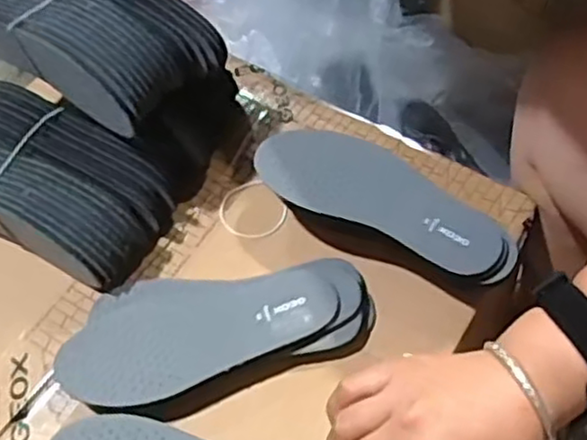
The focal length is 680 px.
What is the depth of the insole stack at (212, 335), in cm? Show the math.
Edge pixels: (53, 374), (364, 278)
Physical size: about 23.0 cm
Size in the image = sqrt((364 - 53)^2 + (374 - 278)^2) = 325 px
Depth = focal length * physical size / size in the image = 680 * 23.0 / 325 = 48.1 cm
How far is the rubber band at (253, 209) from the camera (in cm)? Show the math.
Edge pixels: (231, 191), (273, 234)
Physical size: about 4.9 cm
Size in the image = sqrt((273 - 231)^2 + (234 - 191)^2) = 60 px
Depth = focal length * physical size / size in the image = 680 * 4.9 / 60 = 55.5 cm
